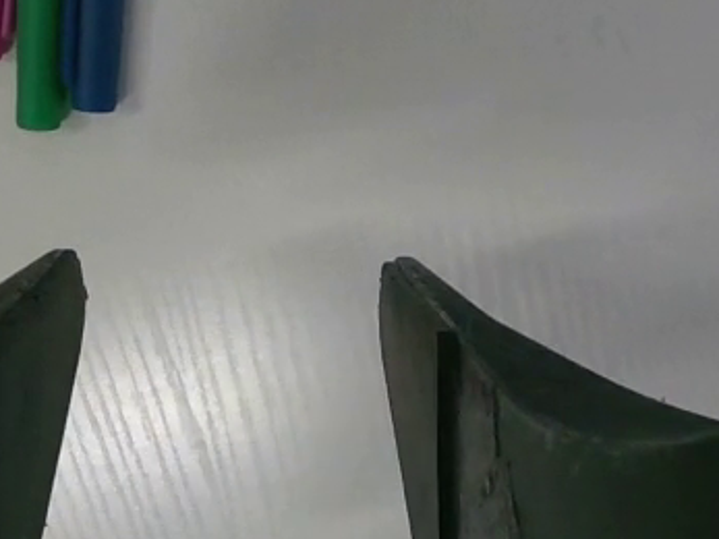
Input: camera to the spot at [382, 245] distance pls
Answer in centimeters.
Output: Roughly 20.0 cm from the viewpoint.
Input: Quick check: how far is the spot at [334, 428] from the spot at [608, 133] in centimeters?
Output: Somewhere around 9.9 cm.
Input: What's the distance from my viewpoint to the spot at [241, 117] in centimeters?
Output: I'd say 19.1 cm.
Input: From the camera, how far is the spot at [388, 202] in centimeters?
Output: 19.6 cm or so.
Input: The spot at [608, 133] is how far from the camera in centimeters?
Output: About 18.9 cm.
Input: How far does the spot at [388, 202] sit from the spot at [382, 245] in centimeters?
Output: It's about 1.1 cm.
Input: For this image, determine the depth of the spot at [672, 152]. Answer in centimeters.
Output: Approximately 18.9 cm.
